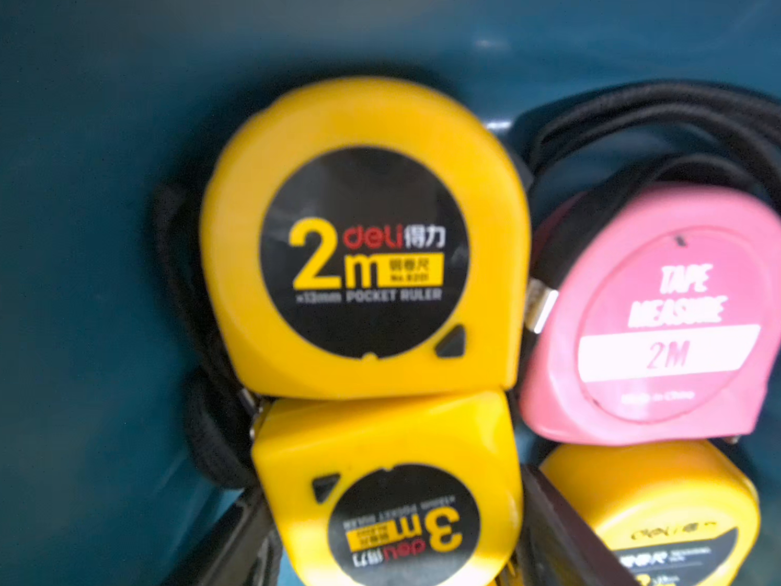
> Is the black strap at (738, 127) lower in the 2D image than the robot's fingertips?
No
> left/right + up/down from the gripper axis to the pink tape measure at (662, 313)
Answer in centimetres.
Right by 6.3 centimetres, then up by 4.6 centimetres
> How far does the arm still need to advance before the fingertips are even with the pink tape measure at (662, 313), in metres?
Around 0.006 metres
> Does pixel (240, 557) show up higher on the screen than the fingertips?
No
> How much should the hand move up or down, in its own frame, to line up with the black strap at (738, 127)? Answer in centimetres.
Up by 8.1 centimetres
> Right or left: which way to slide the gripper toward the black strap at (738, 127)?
Right
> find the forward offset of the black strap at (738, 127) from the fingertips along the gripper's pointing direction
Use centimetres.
Around 1.7 centimetres
